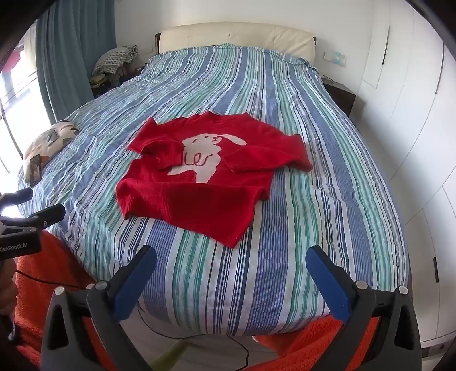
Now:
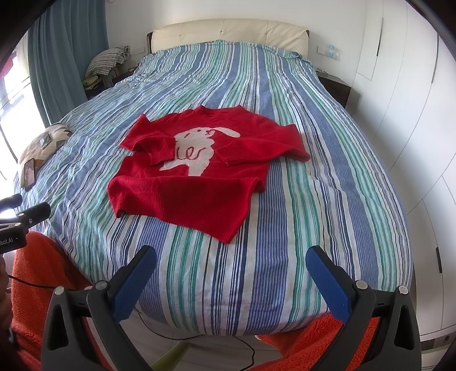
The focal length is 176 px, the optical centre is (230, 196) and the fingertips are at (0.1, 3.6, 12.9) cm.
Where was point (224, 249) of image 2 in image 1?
[228, 253]
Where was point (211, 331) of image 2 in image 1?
[212, 330]
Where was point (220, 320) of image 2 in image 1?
[222, 320]
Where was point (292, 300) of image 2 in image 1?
[290, 303]
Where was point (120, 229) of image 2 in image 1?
[128, 231]
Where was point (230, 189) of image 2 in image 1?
[236, 196]
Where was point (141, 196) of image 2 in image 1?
[150, 199]
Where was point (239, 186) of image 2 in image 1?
[244, 193]
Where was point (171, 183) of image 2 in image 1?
[179, 188]
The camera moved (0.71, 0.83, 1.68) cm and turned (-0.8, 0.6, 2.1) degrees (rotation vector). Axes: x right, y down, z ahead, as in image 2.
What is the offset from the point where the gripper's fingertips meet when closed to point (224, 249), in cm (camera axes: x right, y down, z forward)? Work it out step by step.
Same point in image 1: (228, 253)
Lens distortion: small
Corrected for the turn = (228, 253) rotated by (0.8, -0.6, -2.1) degrees = (228, 250)
Disparity in x = 228 - 224 = 4 px, too small to triangulate
Depth by eye ≈ 26.8 cm
Right of the camera ≈ -1.0 cm
Down from the camera ≈ 8.2 cm
Offset = (right, down, depth) - fingertips = (-1.0, 8.2, 26.8) - (0.1, 3.6, 12.9) = (-1.1, 4.6, 13.9) cm
Would the fingertips close on that exact spot? no
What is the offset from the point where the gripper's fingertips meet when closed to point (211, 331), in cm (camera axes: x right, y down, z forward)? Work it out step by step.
Same point in image 1: (212, 330)
Lens distortion: too large to triangulate
Depth by eye ≈ 24.1 cm
Right of the camera ≈ -3.4 cm
Down from the camera ≈ 23.7 cm
Offset = (right, down, depth) - fingertips = (-3.4, 23.7, 24.1) - (0.1, 3.6, 12.9) = (-3.5, 20.1, 11.2) cm
Would the fingertips close on that exact spot? no
